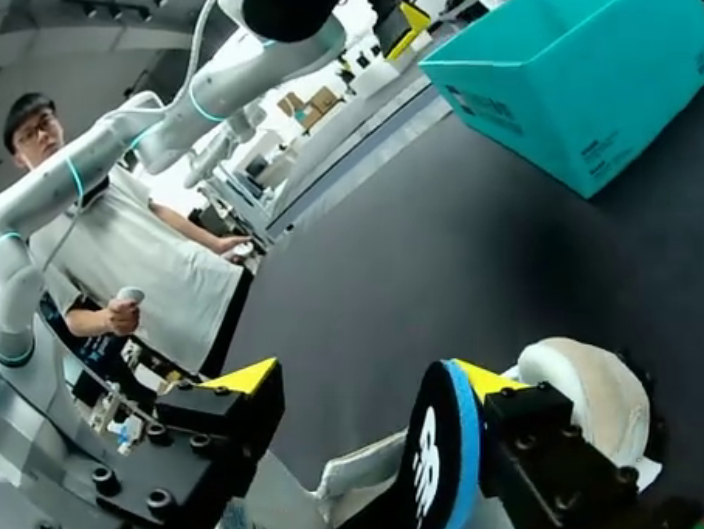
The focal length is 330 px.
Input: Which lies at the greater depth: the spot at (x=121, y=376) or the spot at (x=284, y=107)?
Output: spot at (x=284, y=107)
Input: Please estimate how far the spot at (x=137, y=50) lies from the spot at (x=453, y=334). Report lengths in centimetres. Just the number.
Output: 504
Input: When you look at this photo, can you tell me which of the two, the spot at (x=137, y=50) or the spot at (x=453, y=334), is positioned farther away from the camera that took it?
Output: spot at (x=137, y=50)
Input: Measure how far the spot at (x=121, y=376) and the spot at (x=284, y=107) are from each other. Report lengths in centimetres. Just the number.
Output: 384
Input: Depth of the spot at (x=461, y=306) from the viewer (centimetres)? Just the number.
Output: 29
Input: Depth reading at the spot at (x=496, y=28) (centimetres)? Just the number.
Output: 42
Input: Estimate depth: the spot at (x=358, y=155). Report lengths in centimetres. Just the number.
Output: 110
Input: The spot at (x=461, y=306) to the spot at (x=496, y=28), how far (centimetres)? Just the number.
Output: 49
